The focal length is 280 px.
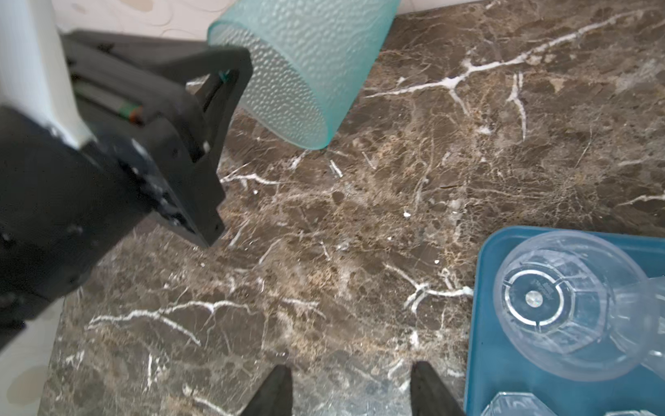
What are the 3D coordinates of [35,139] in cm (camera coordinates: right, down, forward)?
(-9.7, -2.0, 9.8)

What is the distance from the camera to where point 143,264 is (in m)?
0.438

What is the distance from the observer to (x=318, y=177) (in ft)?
1.163

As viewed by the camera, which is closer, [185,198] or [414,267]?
[185,198]

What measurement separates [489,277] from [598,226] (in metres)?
0.104

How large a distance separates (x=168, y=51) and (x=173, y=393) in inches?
15.94

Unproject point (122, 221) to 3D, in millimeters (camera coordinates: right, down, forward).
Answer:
(-85, 5, 118)

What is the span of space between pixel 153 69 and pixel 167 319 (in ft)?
1.261

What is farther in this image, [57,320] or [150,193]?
[57,320]

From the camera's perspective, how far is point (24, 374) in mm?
469

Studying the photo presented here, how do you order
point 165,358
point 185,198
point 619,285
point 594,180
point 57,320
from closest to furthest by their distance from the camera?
point 185,198
point 619,285
point 594,180
point 165,358
point 57,320

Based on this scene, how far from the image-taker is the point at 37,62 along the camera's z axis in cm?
8.8

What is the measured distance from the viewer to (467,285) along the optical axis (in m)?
0.265

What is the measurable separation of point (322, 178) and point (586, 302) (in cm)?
28.2

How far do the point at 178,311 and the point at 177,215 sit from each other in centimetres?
33.0

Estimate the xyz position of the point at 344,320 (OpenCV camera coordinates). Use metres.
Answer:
(0.015, 0.118, 0.304)

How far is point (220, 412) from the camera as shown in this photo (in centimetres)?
33.9

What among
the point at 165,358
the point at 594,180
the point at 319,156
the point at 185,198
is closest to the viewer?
the point at 185,198

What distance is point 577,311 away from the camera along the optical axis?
0.216m

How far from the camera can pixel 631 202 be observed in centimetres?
22.9

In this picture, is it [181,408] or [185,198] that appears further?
[181,408]

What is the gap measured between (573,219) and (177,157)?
0.315m

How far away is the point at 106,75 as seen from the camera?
0.106 meters
